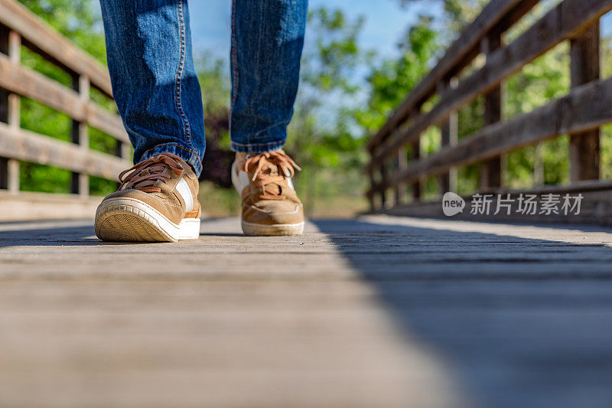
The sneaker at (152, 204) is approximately 12.7 cm in width.
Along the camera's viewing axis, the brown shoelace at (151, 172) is 108.2 cm out.
